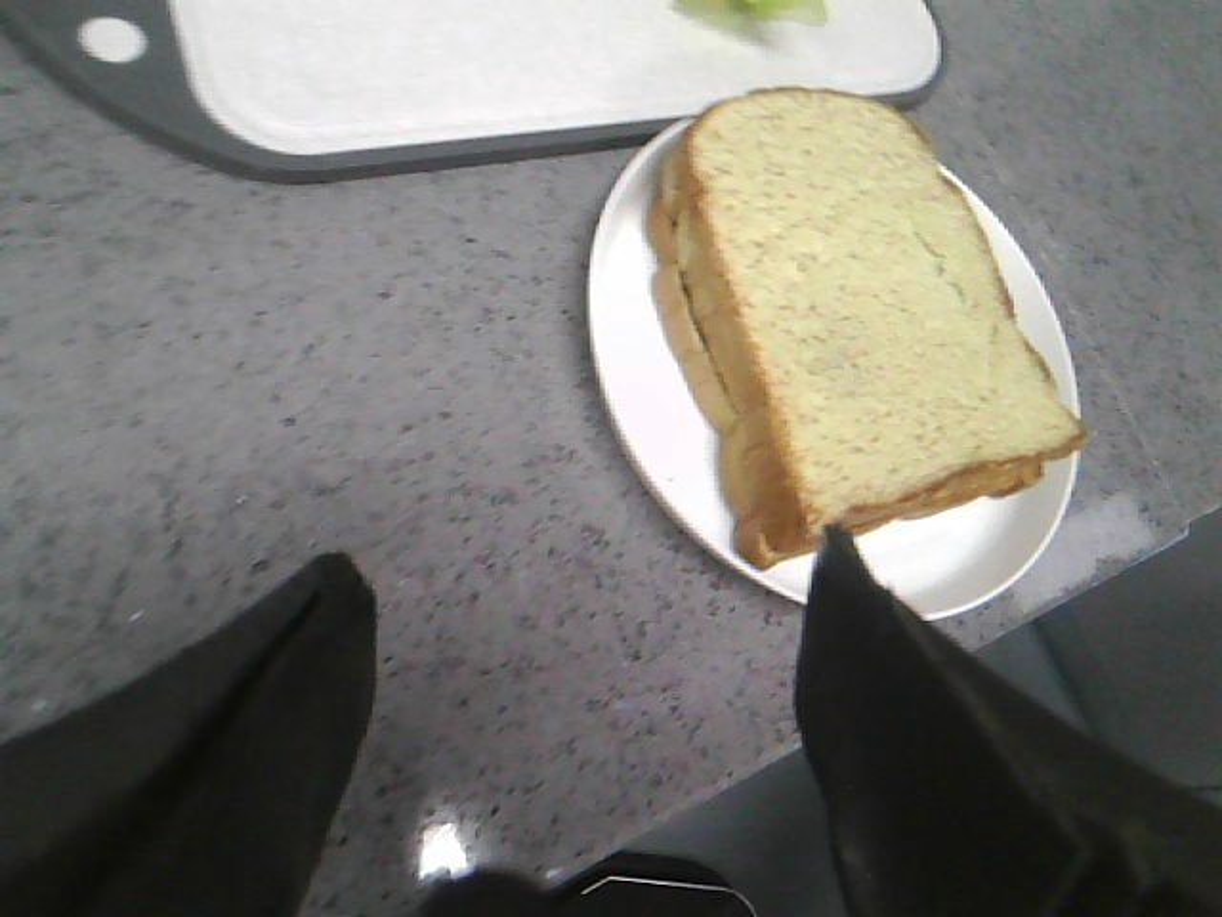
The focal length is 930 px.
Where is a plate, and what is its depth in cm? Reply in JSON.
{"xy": [948, 562], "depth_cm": 30.2}
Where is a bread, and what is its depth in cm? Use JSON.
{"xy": [867, 381], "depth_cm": 27.3}
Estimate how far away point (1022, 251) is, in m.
0.349
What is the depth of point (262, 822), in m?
0.085
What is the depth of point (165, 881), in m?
0.070
